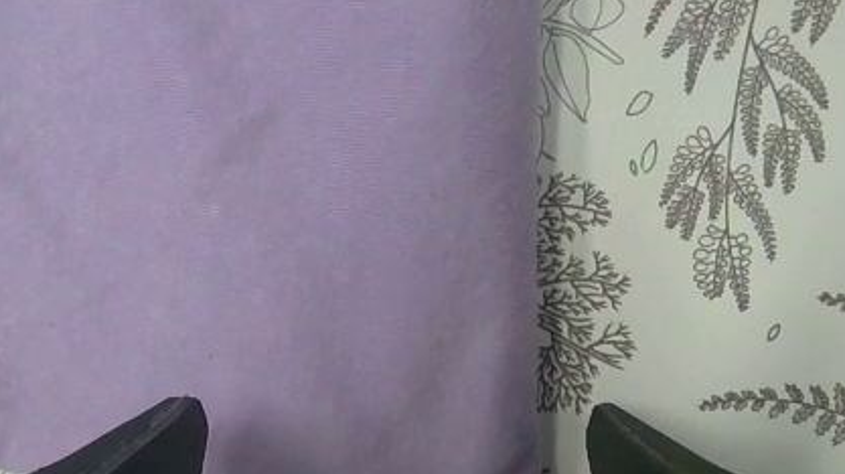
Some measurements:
lateral move to align with the fabric at (177, 73) (metres): left: 0.04
lens-to-fabric at (177, 73) distance (metres): 0.16
